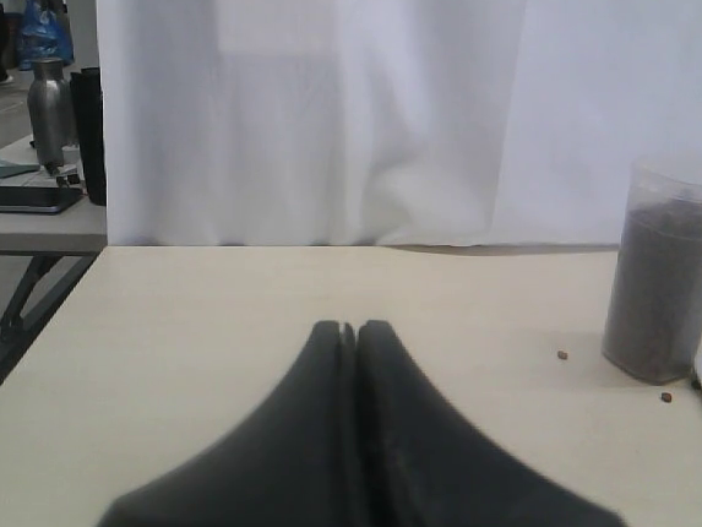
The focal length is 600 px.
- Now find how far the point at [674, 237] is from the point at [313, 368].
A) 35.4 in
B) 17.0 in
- B) 17.0 in
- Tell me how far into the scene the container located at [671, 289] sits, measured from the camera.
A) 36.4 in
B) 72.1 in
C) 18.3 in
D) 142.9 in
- C) 18.3 in
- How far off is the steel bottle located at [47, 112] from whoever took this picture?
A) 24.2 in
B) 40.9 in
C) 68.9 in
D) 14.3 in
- B) 40.9 in
